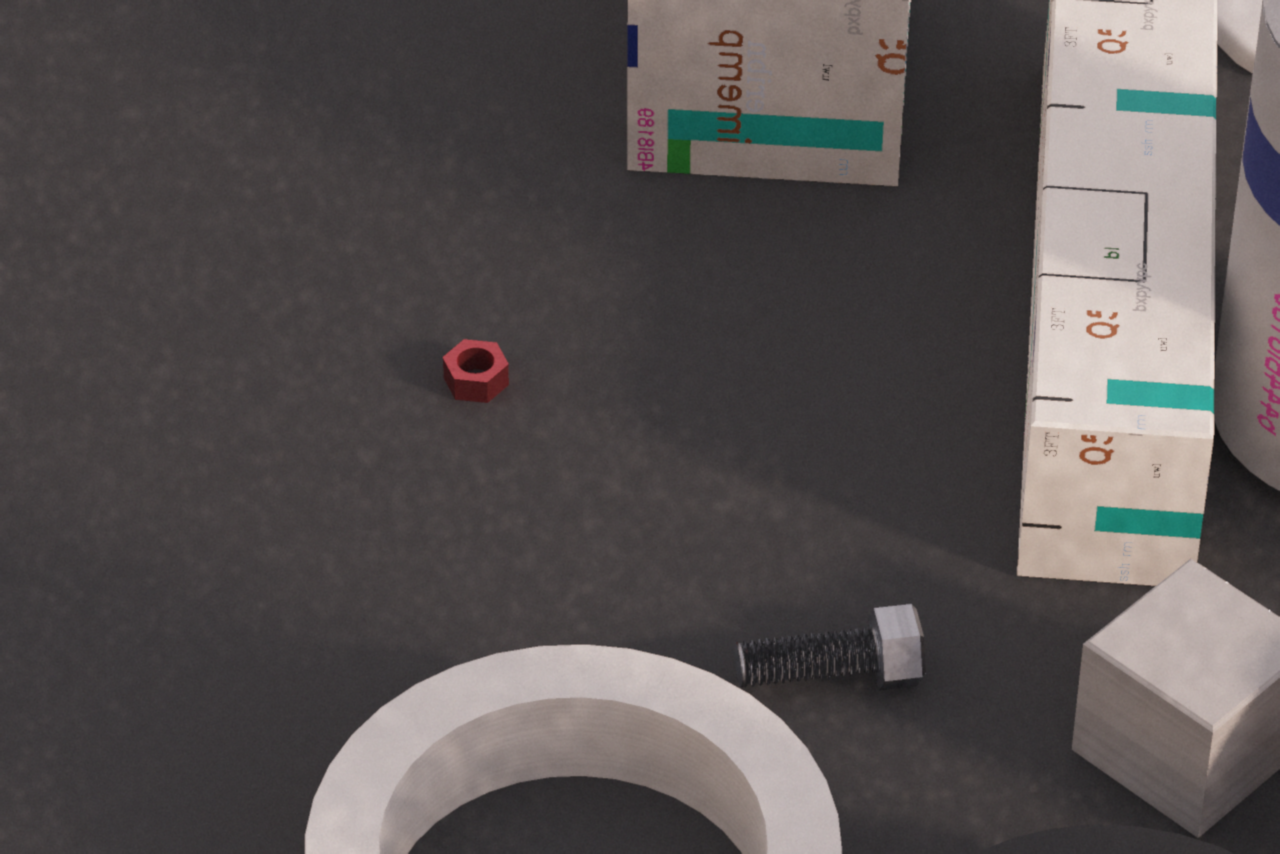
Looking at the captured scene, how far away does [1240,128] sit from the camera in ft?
3.48

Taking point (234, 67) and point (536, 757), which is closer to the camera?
point (536, 757)

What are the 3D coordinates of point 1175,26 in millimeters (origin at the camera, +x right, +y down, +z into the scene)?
(122, -91, 1014)

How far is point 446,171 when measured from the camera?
1047 mm

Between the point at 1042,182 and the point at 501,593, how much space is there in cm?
15.3

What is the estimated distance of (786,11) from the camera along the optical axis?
1.01 meters

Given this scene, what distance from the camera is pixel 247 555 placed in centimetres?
95.8

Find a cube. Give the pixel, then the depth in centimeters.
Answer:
(1184, 697), 88.4 centimeters

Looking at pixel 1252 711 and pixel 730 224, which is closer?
pixel 1252 711

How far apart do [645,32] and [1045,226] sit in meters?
0.11

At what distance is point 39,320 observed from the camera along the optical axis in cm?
101.0

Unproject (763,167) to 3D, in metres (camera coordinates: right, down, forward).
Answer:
(0.029, -0.061, 1.042)

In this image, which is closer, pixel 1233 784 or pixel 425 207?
pixel 1233 784

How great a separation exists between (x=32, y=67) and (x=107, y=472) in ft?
0.46

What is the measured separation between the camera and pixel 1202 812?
35.27 inches

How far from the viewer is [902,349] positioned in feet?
3.30

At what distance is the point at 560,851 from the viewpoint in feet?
2.95

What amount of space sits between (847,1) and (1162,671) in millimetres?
195
